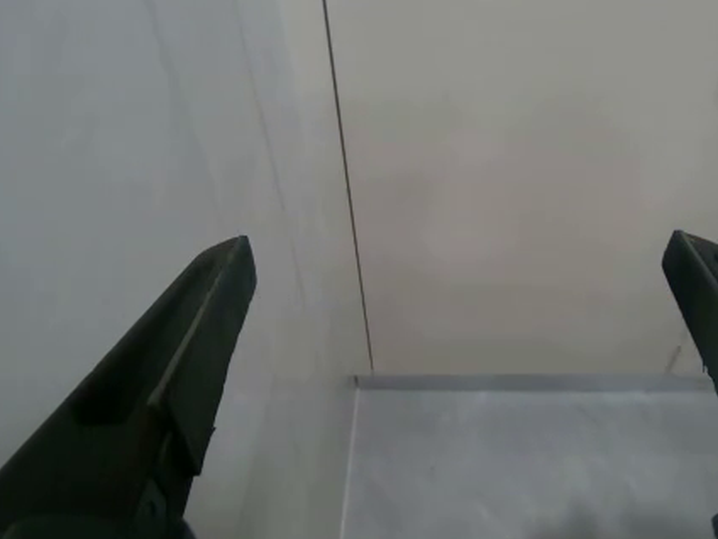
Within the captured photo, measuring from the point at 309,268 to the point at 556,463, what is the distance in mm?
488

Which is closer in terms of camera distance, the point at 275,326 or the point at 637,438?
the point at 275,326

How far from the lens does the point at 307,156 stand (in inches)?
18.39

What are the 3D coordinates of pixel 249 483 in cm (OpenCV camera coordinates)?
(-6.9, 13.8, 36.4)

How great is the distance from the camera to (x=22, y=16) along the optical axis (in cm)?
16.2

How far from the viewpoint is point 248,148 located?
332 mm

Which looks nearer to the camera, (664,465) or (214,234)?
(214,234)

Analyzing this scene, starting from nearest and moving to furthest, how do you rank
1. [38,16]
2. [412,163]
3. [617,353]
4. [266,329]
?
[38,16] → [266,329] → [412,163] → [617,353]

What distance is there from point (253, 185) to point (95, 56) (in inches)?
6.11

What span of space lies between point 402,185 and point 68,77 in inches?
14.64

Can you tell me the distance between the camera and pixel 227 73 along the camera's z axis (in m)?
0.299

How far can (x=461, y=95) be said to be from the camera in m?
0.458

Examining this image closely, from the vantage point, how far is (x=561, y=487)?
72.5 centimetres

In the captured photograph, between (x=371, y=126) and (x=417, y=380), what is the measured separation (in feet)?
1.515

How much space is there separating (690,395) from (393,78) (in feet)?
2.230

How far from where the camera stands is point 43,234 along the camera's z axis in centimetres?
17.1

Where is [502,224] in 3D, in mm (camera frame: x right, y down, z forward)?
(147, -46, 553)

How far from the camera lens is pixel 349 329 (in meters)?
0.685

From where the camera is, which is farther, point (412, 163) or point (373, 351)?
point (373, 351)

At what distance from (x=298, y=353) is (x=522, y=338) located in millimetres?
325

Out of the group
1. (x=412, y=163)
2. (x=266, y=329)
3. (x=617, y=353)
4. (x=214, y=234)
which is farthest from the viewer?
(x=617, y=353)

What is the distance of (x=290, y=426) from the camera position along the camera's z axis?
0.459m

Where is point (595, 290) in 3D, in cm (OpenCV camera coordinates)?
(27.3, 2.4, 61.2)
